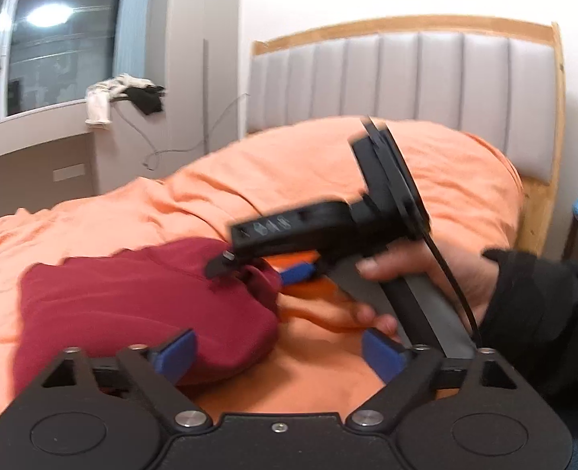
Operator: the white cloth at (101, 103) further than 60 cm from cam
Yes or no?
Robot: Yes.
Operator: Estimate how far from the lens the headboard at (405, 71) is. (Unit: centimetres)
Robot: Estimated at 89.9 cm.
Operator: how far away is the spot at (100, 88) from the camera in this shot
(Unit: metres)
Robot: Estimated at 1.454 m.
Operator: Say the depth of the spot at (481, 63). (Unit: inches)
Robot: Approximately 26.8 in.
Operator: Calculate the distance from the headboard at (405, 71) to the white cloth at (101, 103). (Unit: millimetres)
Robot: Best guess: 1578 mm.
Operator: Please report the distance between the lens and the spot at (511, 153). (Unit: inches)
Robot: Roughly 27.0 in.
